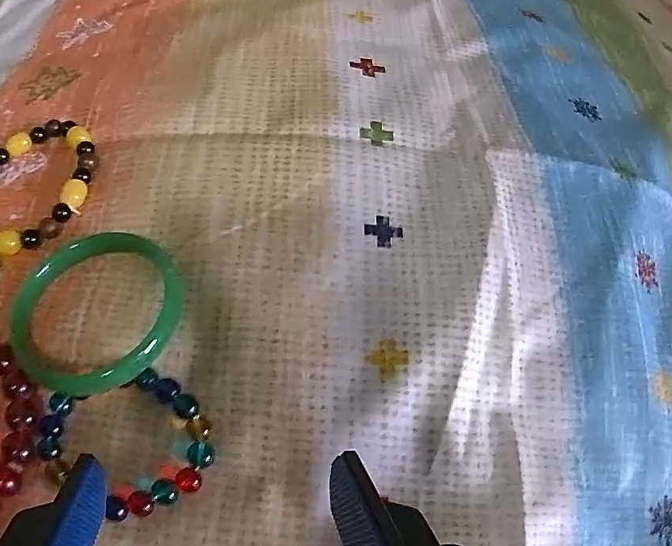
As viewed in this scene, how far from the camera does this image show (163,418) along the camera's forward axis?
0.161 metres

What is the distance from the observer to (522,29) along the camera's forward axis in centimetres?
32.2

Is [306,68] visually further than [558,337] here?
Yes

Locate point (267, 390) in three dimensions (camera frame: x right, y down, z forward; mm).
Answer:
(-24, 42, 168)

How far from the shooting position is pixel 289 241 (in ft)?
0.657

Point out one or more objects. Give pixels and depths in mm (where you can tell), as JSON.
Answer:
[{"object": "green bangle", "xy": [100, 312]}, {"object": "striped cloth", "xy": [546, 225], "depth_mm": 219}, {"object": "multicolour bead bracelet", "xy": [139, 448]}, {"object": "yellow-and-dark bead bracelet", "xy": [33, 188]}]

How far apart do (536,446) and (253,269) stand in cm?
13.1

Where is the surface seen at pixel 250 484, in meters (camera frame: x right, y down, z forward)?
(-0.027, 0.071, 0.152)

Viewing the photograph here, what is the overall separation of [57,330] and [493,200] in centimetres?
20.0

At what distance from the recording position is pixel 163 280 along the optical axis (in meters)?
0.187

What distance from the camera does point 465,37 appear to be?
0.299 metres

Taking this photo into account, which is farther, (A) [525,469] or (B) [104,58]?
(B) [104,58]

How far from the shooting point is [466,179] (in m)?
0.226

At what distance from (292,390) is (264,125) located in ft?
0.439

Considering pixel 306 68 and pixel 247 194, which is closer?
pixel 247 194

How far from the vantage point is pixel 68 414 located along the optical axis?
156 mm

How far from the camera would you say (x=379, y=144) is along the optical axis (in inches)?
9.16

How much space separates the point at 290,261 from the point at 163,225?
5.8 centimetres
